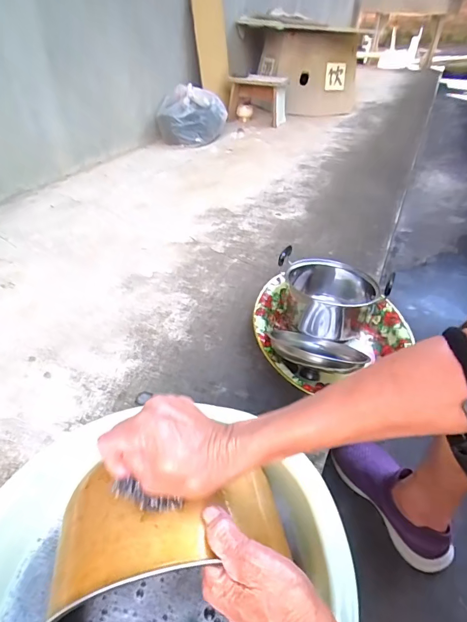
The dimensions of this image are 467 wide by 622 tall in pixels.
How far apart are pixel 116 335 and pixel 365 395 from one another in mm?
614

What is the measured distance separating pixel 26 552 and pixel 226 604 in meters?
0.26

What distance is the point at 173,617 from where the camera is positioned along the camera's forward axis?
1.181ft

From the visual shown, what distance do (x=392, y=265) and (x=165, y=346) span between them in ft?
3.17

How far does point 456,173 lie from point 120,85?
1860mm

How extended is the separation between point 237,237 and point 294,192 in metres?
0.43

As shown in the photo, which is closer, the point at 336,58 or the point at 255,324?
the point at 255,324

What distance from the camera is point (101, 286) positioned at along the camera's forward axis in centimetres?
92.1

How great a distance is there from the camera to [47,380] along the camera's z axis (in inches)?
27.15

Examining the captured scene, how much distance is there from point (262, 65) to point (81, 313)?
2070mm

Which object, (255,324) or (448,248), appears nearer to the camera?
(255,324)

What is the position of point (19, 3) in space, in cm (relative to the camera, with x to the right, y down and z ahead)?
(-61.7, -88.9, 108.0)

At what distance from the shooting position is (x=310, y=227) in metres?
1.18

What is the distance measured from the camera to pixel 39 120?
130.2cm

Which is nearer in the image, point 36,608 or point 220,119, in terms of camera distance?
point 36,608

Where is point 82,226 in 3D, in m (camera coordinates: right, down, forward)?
(-0.457, -0.257, 1.134)

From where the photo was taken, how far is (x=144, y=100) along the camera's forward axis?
1618 mm

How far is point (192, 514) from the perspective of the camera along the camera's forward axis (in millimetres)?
299

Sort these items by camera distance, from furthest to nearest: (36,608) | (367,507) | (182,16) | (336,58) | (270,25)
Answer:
(336,58) > (270,25) > (182,16) > (367,507) > (36,608)

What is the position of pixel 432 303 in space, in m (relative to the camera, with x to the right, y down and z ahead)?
(0.599, -0.024, 1.126)

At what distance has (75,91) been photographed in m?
1.36

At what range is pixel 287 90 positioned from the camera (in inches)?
79.25

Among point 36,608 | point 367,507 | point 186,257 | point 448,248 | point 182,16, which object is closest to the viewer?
point 36,608
